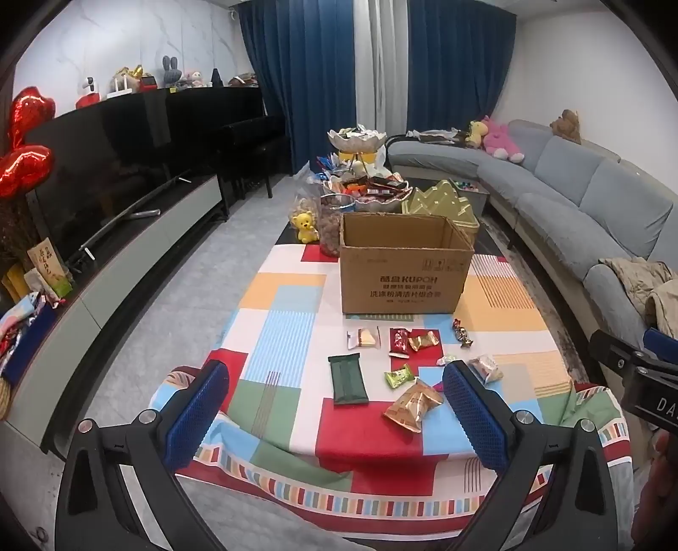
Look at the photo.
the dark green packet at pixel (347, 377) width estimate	5 cm
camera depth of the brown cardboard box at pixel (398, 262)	42 cm
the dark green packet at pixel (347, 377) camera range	40 cm
